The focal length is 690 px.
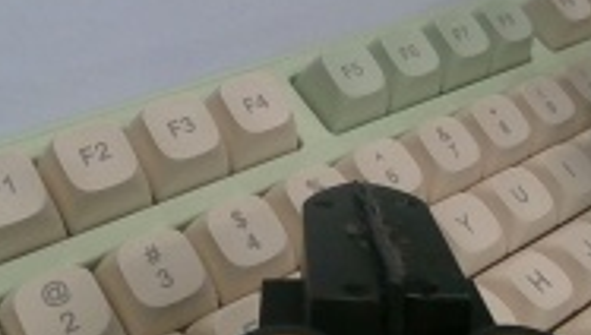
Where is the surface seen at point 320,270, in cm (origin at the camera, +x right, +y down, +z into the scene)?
(0.3, 1.2, 8.2)

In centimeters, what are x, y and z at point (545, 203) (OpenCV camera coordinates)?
(5.9, 0.9, 16.1)

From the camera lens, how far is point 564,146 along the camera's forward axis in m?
0.176

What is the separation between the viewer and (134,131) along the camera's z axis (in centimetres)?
14.2

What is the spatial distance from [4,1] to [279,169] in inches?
4.77

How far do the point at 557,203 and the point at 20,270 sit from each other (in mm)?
122

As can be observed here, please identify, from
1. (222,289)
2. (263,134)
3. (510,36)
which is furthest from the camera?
(510,36)

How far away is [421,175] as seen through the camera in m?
0.155

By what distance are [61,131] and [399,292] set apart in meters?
0.084

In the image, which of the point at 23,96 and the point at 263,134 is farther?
the point at 23,96

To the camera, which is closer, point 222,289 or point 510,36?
point 222,289

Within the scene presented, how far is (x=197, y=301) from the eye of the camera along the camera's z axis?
0.124 m

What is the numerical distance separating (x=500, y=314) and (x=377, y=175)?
39mm

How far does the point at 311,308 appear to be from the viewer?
0.253 feet

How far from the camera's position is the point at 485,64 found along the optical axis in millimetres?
191

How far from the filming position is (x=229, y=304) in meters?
0.126

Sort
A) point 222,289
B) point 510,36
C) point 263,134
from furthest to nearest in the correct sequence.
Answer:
1. point 510,36
2. point 263,134
3. point 222,289

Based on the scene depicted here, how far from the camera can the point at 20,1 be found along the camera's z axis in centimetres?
22.1

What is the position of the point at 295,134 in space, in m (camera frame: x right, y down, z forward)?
(0.000, -0.007, 0.159)

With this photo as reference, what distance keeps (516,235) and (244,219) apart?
2.52 inches

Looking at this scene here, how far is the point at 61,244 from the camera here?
12.9 cm

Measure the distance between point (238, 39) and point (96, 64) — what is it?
4.8cm

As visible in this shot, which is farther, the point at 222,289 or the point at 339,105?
the point at 339,105
